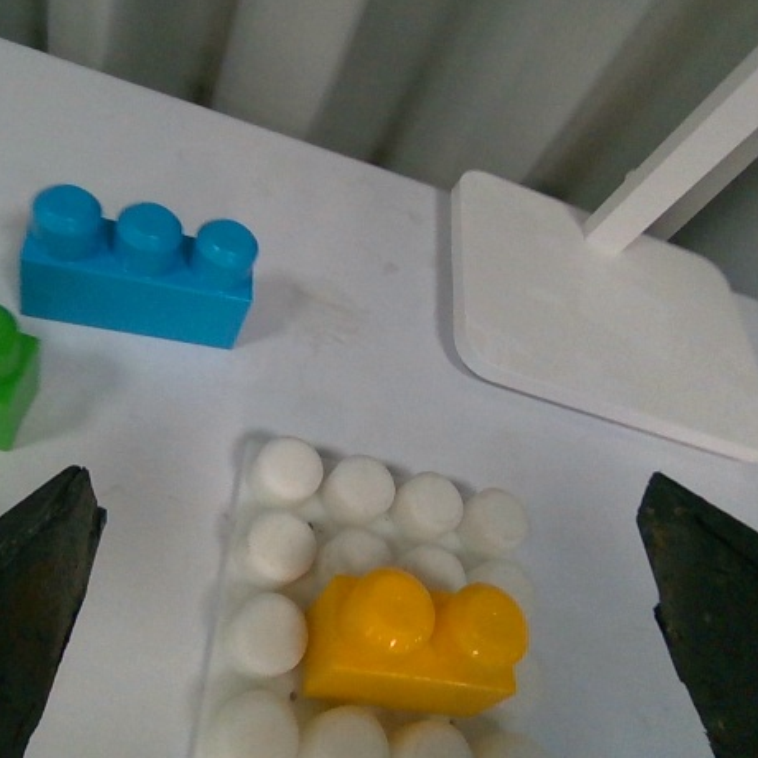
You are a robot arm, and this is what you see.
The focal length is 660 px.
**Would a 10 cm slot accommodate the yellow block widthwise? (Y/N)**
Y

**what depth is the yellow block at
Use centimeters. Reply in plain English.**
Measured from the camera, the yellow block is 19.0 cm away.

